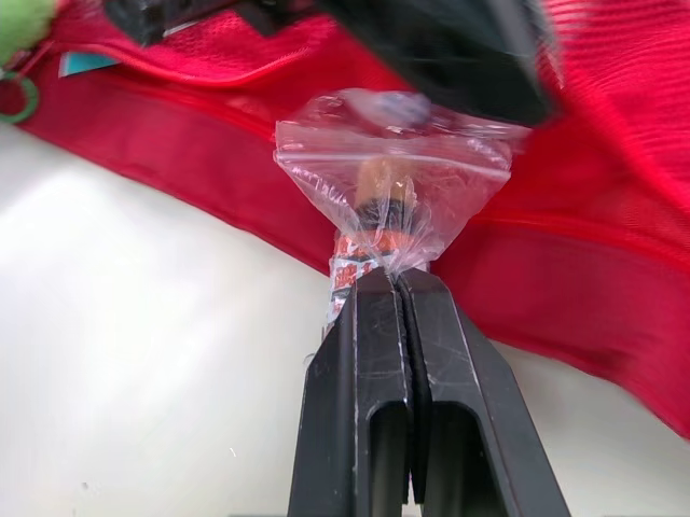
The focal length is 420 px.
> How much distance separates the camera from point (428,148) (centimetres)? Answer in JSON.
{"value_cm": 10.6}
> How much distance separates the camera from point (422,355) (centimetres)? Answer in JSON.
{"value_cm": 6.2}
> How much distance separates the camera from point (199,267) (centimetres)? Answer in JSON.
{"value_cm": 14.6}
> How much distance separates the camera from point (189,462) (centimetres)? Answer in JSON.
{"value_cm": 11.8}
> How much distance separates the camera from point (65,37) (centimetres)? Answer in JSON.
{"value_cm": 19.6}
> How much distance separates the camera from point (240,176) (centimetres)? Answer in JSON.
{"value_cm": 16.0}
